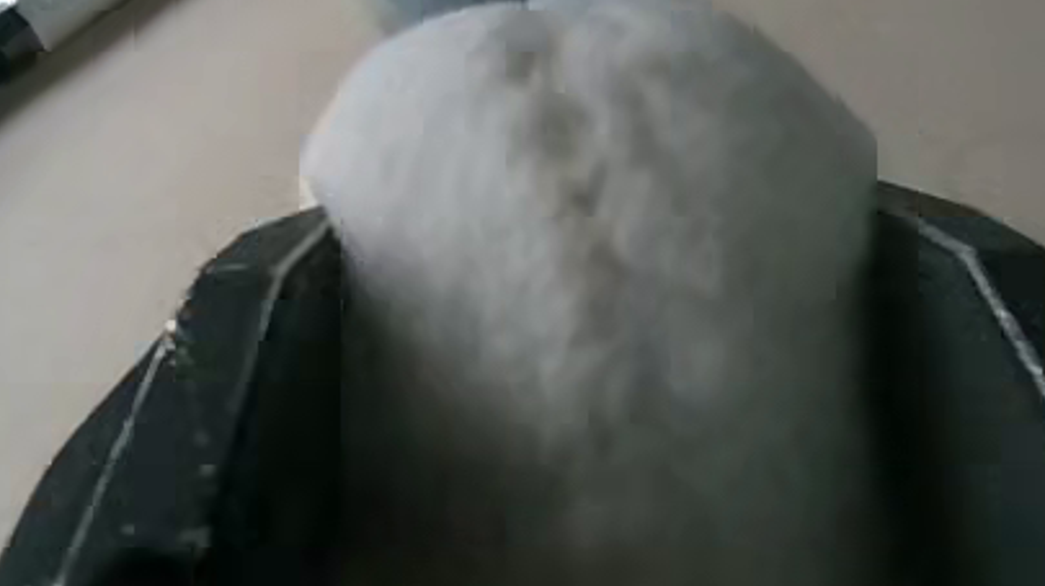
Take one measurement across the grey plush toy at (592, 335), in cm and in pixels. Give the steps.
Real span ≈ 4.0 cm
Edges: (349, 335), (863, 335)
Apparent span = 863 - 349 = 514 px
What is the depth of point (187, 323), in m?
0.070
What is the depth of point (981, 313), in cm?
6.7
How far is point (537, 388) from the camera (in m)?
0.072
